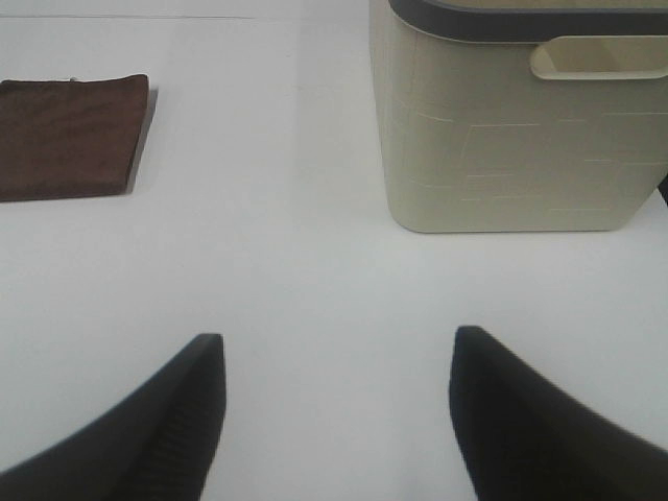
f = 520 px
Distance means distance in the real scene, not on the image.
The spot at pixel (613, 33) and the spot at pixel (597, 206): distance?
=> 167 millimetres
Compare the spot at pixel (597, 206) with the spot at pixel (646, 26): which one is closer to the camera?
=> the spot at pixel (646, 26)
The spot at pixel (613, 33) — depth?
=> 295 millimetres
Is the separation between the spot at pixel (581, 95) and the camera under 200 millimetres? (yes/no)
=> no
